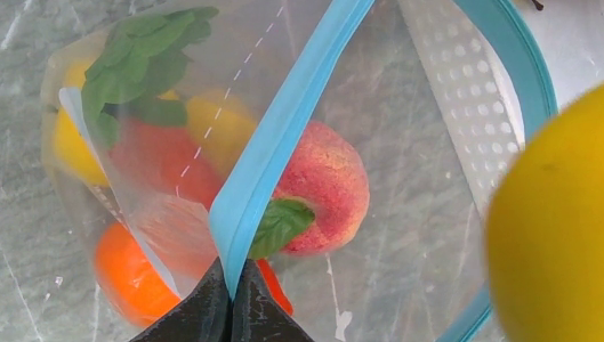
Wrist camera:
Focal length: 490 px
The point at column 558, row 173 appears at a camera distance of 8.0 cm.
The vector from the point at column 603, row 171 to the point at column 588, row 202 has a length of 0.5 cm.
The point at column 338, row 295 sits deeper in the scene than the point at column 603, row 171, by 30.9 cm.
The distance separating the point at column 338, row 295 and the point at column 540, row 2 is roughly 30.0 cm.
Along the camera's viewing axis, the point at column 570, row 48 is 45.7 cm out.
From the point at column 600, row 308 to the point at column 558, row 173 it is 2.1 cm.
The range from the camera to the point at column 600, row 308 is 7.5 cm.
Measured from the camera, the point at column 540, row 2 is 44.3 cm away.
